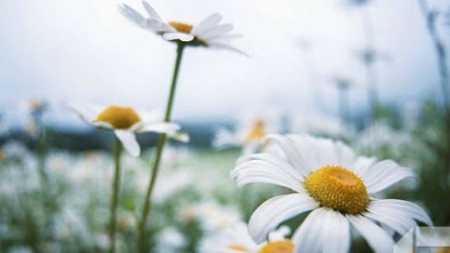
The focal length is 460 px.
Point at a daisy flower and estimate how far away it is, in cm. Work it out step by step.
Position in the image: (328, 200)
Endpoints: (235, 166), (431, 222)
Span in pixels = √((431 - 235)² + (222 - 166)²) = 204 px
True span ≈ 5.5 cm
Depth = focal length × true span / span in pixels = 460 × 5.5 / 204 = 12.4 cm
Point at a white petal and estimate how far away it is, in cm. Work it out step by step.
Position in the image: (277, 213)
Endpoints: (249, 230), (307, 196)
Span in pixels = √((307 - 249)² + (230 - 196)²) = 67 px
True span ≈ 1.7 cm
Depth = focal length × true span / span in pixels = 460 × 1.7 / 67 = 11.7 cm
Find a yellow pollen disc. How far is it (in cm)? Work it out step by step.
Position in the image: (337, 189)
Endpoints: (307, 177), (367, 202)
Span in pixels = √((367 - 307)² + (202 - 177)²) = 65 px
True span ≈ 1.8 cm
Depth = focal length × true span / span in pixels = 460 × 1.8 / 65 = 12.7 cm
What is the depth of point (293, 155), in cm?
13.8
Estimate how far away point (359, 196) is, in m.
0.125
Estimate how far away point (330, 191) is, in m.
0.124
